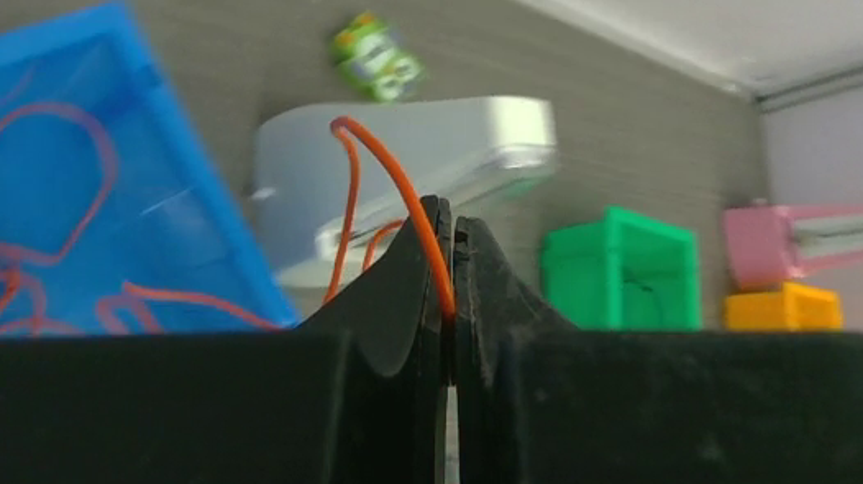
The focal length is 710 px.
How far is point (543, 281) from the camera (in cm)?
60.4
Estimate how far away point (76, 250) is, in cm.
37.4
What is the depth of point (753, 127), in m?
0.940
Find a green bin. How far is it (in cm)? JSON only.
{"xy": [647, 278], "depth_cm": 64.7}
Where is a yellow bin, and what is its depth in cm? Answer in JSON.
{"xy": [796, 309], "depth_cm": 76.3}
